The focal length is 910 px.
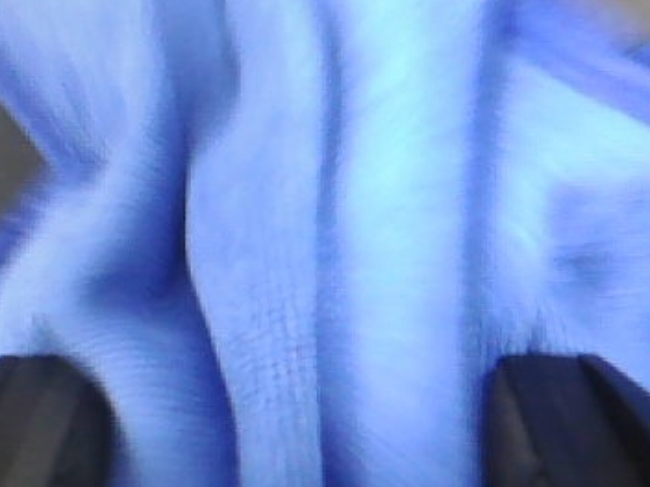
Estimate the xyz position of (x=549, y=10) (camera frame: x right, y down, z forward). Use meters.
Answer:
(0.042, -0.044, 0.172)

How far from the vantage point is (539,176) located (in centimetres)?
14.0

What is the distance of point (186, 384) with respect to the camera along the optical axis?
0.117 m

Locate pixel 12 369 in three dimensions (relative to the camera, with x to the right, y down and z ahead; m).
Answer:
(-0.035, 0.014, 0.104)

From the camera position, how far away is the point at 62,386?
103mm

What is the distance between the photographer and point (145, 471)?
0.371ft

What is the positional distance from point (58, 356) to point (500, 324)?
55 mm

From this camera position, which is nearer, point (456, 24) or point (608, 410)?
point (608, 410)

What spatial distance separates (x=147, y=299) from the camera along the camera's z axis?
0.396 ft

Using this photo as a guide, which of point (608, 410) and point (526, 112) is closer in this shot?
point (608, 410)

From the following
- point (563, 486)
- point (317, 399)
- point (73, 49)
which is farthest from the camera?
point (73, 49)

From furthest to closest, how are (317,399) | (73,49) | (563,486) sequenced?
(73,49) → (317,399) → (563,486)

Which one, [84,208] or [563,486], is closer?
[563,486]

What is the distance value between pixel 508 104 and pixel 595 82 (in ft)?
0.092

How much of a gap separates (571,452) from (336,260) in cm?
3.8

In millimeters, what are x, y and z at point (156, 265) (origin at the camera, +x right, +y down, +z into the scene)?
(-22, 3, 123)

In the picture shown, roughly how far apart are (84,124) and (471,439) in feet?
0.253

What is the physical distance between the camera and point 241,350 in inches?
4.54

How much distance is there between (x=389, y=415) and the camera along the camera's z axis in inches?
4.47

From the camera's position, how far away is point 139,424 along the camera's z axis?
113 millimetres

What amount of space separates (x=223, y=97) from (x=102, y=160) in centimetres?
2.6

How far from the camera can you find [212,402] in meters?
0.118
